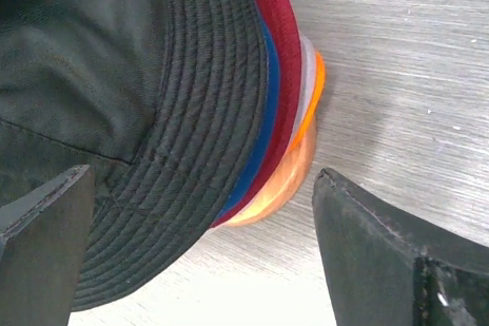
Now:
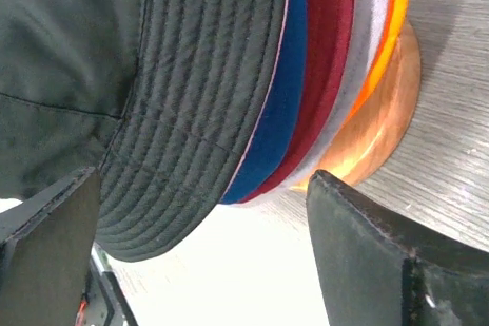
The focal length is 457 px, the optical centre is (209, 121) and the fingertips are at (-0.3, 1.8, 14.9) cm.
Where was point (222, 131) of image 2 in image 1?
[216, 175]
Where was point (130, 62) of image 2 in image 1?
[149, 114]
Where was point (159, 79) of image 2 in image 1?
[170, 130]
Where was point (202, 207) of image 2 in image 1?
[183, 245]
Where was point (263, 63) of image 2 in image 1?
[254, 120]
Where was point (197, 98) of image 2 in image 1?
[199, 147]
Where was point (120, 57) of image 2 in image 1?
[143, 109]
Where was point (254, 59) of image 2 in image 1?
[247, 116]
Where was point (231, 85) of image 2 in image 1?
[227, 137]
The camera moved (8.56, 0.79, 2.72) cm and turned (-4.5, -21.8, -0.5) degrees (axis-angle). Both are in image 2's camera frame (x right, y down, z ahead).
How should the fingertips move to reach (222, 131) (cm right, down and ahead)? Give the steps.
Same point in image 1: (216, 175)
Lens distortion: small
Without the rotation = (216, 175) rotated by (4.5, 21.8, 0.5) degrees = (399, 142)
Shift in x = 399 − 222 = 177 px
Pixels from centre = 399 − 209 = 190 px
Depth = (focal length × move right − pixels from centre × move ahead) ÷ shift = (457 × 8.56 − 190 × 2.72) ÷ 177 = (3911.92 − 516.8) ÷ 177 = 3395.12 ÷ 177 = 19.2 cm
Right of the camera = (x − centre x) × depth ÷ focal length = (222 − 209) × 19.2 ÷ 457 = 0.5 cm
Down from the camera = (y − centre y) × depth ÷ focal length = (131 − 121) × 19.2 ÷ 457 = 0.4 cm
Offset = (right, down, depth) − fingertips = (0.5, 0.4, 19.2) − (-0.3, 1.8, 14.9) = (0.8, -1.4, 4.3) cm
Is that point where the fingertips would close? no
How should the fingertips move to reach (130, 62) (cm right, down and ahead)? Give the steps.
Same point in image 1: (149, 114)
Lens distortion: small
Without the rotation = (149, 114) rotated by (4.5, 21.8, 0.5) degrees = (326, 77)
Shift in x = 326 − 130 = 196 px
Pixels from centre = 326 − 209 = 117 px
Depth = (focal length × move right − pixels from centre × move ahead) ÷ shift = (457 × 8.56 − 117 × 2.72) ÷ 196 = (3911.92 − 318.24) ÷ 196 = 3593.68 ÷ 196 = 18.3 cm
Right of the camera = (x − centre x) × depth ÷ focal length = (130 − 209) × 18.3 ÷ 457 = -3.2 cm
Down from the camera = (y − centre y) × depth ÷ focal length = (62 − 121) × 18.3 ÷ 457 = -2.4 cm
Offset = (right, down, depth) − fingertips = (-3.2, -2.4, 18.3) − (-0.3, 1.8, 14.9) = (-2.9, -4.2, 3.4) cm
Is that point where the fingertips would close? no
